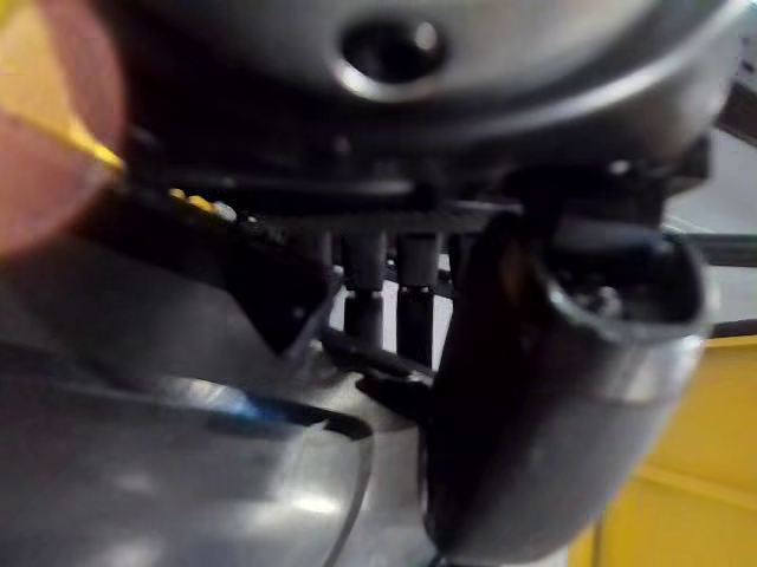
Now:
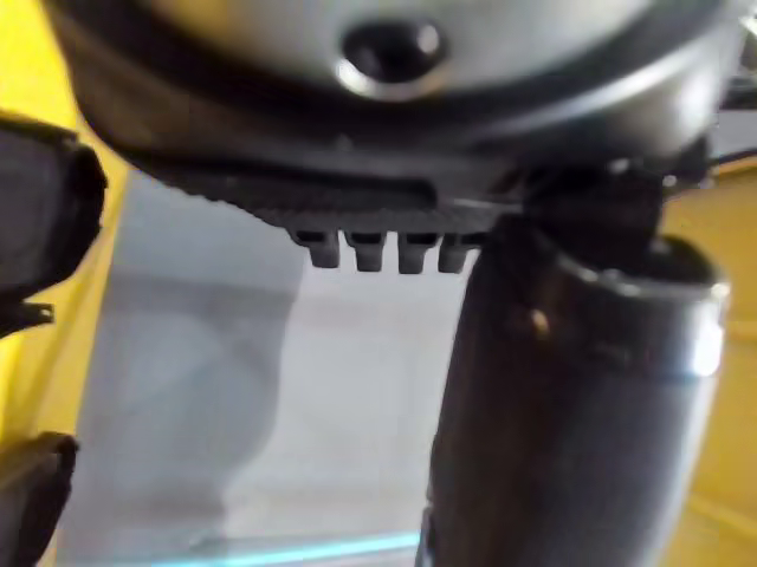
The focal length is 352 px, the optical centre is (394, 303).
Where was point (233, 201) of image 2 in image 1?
on the gripper
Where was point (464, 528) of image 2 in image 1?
on the gripper
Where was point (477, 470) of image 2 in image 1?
on the gripper
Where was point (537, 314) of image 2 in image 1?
moved
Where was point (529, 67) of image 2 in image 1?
moved
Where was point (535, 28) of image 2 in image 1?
moved
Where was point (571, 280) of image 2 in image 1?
moved
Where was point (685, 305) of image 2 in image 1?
moved
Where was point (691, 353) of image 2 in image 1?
moved
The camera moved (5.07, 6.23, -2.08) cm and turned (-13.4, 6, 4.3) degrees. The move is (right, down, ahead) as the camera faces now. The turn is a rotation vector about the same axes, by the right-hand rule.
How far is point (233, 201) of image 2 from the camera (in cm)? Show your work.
Match in image 1: it moves with the camera, so can't triangulate
Depth by eye ~ 6.0 cm
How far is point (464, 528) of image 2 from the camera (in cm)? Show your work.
Match in image 1: it moves with the camera, so can't triangulate
Depth by eye ~ 6.0 cm
